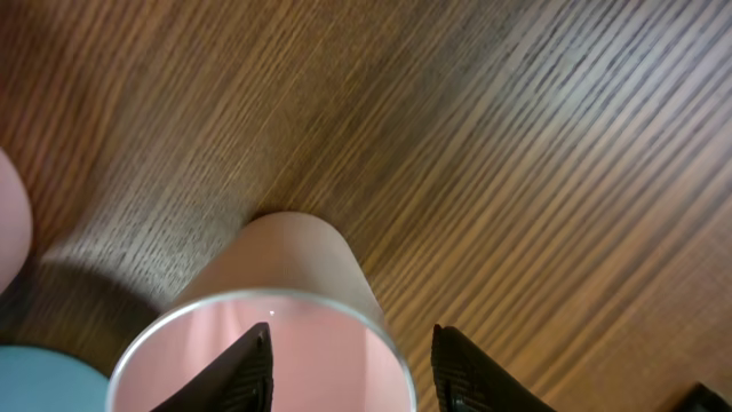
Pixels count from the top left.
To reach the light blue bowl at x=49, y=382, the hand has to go left.
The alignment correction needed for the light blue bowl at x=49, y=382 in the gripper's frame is 13.8 cm left and 6.7 cm down.
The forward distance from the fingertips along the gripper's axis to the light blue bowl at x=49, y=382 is 4.2 cm.
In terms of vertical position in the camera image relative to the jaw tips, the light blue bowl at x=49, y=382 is further down.
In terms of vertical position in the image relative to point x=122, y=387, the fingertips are further up.
